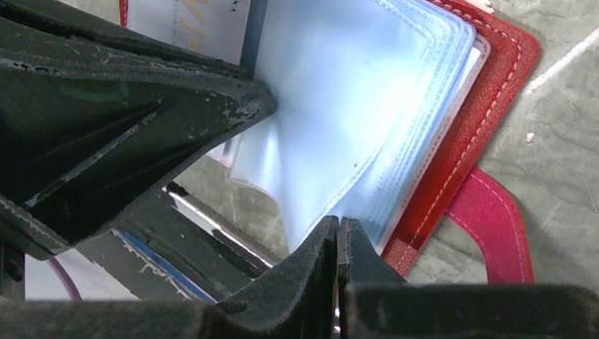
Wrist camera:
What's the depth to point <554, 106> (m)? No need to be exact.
0.11 m.
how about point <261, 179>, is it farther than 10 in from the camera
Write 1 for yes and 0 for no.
0
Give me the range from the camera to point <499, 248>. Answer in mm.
130 mm.
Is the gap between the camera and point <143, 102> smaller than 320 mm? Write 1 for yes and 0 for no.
1
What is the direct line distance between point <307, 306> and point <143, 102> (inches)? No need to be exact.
3 in.
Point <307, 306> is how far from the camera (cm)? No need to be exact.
8 cm.
